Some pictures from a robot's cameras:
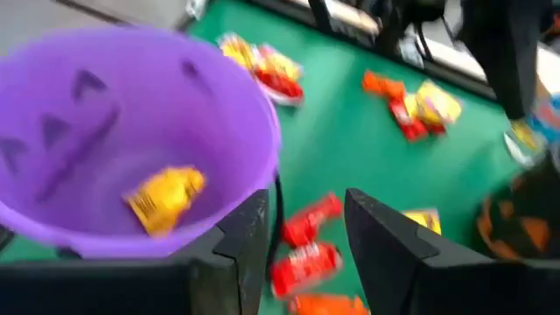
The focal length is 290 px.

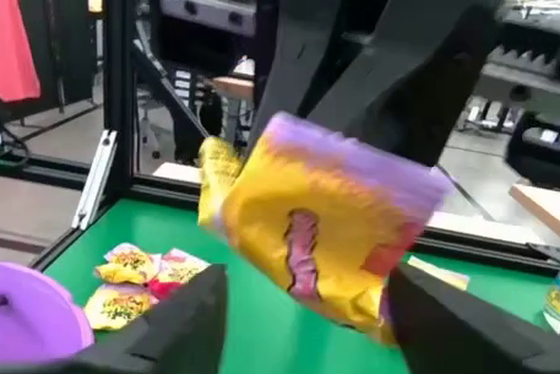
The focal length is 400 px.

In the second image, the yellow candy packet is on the left.
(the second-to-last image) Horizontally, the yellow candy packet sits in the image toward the left.
